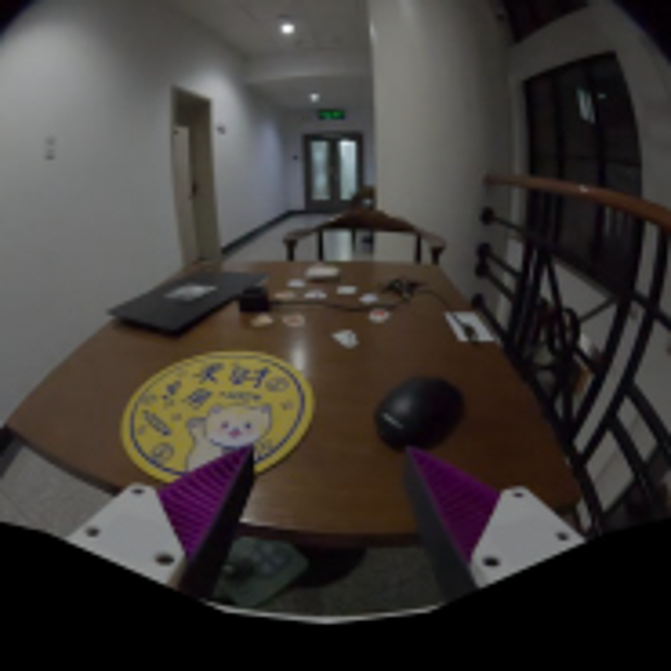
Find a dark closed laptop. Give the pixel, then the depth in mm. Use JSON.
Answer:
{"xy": [175, 306], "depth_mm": 549}

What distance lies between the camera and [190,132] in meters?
2.976

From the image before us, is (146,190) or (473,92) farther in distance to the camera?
(146,190)

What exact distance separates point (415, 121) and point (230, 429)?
1684 mm

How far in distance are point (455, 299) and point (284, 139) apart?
22.691ft

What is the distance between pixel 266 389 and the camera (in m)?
0.354

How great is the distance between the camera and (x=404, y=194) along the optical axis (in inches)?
63.07

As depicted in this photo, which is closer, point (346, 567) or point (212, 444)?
point (212, 444)

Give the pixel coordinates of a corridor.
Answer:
(281, 237)

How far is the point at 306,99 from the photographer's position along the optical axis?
16.136 ft

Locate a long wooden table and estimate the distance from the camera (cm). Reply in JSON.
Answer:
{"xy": [339, 440], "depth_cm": 28.7}

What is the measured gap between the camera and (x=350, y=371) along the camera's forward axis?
15.28 inches

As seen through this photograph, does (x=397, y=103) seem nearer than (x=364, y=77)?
Yes

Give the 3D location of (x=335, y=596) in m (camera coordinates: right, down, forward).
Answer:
(0.007, 0.786, 0.707)

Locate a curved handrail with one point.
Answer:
(611, 201)

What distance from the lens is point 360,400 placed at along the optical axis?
339 mm

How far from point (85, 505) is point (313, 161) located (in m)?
7.178

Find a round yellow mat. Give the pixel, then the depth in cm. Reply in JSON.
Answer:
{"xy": [223, 400], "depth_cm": 33.4}

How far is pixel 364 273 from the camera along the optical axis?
2.415 feet

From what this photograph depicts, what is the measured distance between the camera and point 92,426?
274mm

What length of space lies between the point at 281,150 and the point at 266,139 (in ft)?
3.333

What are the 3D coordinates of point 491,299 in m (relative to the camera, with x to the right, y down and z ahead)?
(0.922, -0.214, 1.711)

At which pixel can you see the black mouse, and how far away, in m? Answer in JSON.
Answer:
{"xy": [418, 408], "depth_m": 0.275}
